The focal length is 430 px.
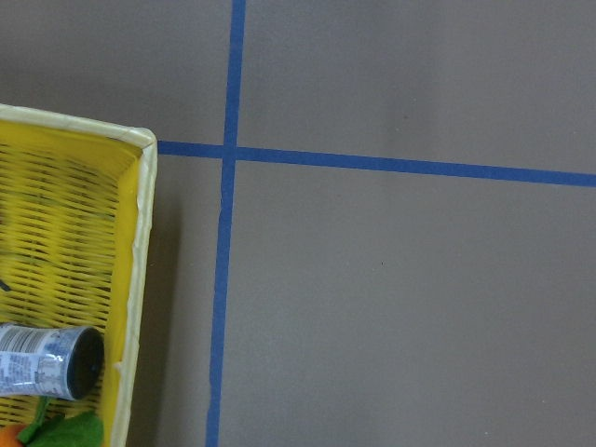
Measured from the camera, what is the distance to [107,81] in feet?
1.045

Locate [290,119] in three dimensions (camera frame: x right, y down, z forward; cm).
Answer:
(-0.6, -7.8, 32.9)

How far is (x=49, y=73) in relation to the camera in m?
0.316

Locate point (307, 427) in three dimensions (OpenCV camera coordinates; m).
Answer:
(0.008, 0.166, 0.346)

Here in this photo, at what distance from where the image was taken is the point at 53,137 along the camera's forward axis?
0.261 m

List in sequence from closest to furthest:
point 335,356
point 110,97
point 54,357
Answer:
point 54,357 → point 110,97 → point 335,356

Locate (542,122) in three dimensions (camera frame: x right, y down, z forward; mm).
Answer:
(195, -79, 342)

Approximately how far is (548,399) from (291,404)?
0.215 m

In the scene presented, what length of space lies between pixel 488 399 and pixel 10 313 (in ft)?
1.256

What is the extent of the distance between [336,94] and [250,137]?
0.243ft

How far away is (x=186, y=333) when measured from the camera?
1.096 feet

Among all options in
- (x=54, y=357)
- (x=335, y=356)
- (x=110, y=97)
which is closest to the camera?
(x=54, y=357)

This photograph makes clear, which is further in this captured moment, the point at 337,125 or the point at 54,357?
the point at 337,125

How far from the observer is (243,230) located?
332 millimetres

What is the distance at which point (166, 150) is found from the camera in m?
0.324

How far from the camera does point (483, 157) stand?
34.0 cm

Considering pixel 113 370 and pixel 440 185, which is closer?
pixel 113 370

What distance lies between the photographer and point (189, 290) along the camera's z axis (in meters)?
0.332

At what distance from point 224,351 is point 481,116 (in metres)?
0.274

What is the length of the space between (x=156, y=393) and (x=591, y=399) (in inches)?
14.18

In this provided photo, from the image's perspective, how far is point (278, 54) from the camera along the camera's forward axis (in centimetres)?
32.5

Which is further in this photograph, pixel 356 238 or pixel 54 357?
pixel 356 238

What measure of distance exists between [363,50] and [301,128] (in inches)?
2.99
